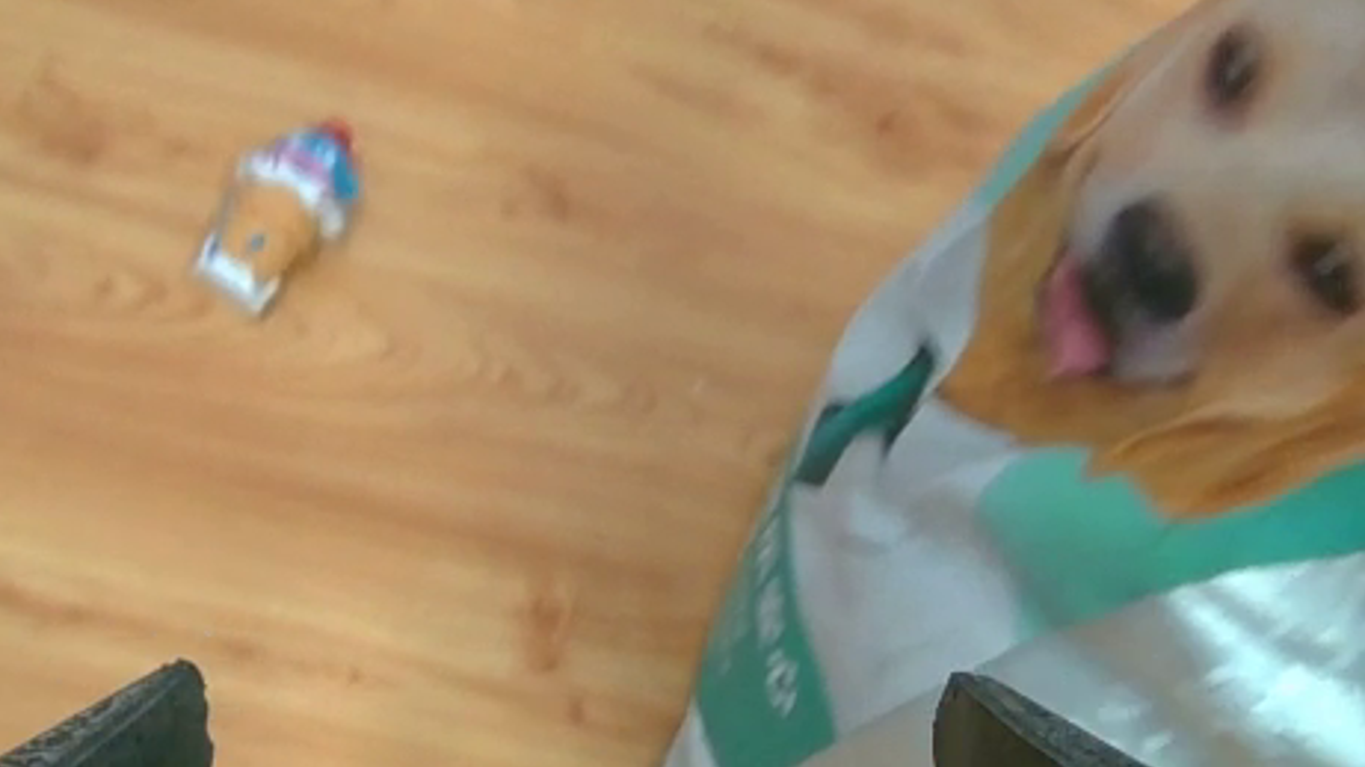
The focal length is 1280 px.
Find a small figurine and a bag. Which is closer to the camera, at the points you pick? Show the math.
Small figurine: pixel (294, 188), depth ≈ 45.0 cm
Bag: pixel (1304, 460), depth ≈ 19.5 cm
Comparison: 19.5 < 45.0
Answer: bag
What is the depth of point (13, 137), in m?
0.475
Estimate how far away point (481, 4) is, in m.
0.541
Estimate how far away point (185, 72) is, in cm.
50.0
